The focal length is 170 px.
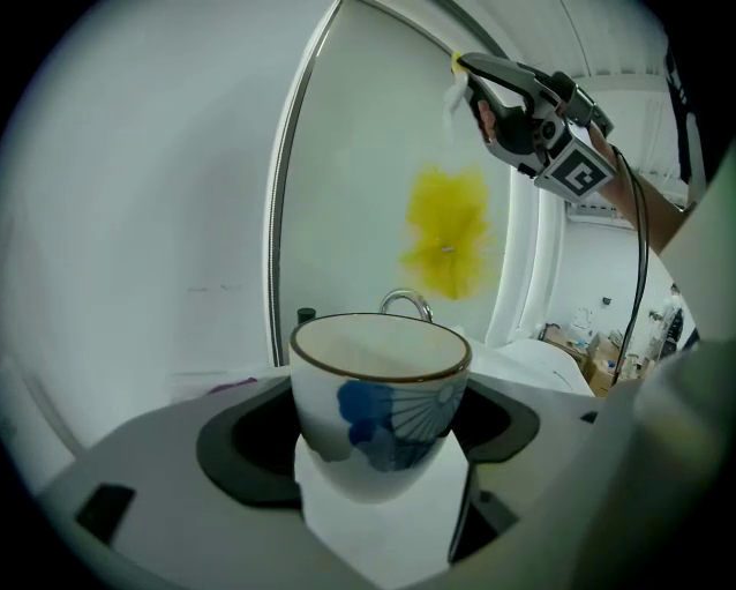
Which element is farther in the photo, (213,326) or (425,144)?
(425,144)

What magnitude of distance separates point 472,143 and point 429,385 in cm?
115.1

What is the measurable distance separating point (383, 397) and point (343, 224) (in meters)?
0.523

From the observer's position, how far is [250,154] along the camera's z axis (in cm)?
23.8

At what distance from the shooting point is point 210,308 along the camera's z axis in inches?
10.54

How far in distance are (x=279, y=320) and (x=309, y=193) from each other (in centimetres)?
37.9

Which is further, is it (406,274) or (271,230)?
(406,274)

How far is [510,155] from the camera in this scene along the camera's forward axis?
0.392 feet

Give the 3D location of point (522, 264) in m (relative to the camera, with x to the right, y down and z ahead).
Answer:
(1.080, -0.210, 0.975)

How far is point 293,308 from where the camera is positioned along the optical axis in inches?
19.56

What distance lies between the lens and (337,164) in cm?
45.4

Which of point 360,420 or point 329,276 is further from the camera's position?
point 329,276

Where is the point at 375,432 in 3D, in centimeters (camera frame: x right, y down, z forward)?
(0.3, 6.2, 6.7)

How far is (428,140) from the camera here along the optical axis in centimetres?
57.1

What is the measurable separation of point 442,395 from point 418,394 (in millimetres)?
15

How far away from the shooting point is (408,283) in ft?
2.222

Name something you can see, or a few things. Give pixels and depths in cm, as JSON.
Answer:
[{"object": "cup", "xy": [380, 393], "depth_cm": 6.1}, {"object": "faucet", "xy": [419, 300], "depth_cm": 31.9}]

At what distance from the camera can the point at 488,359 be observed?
558mm
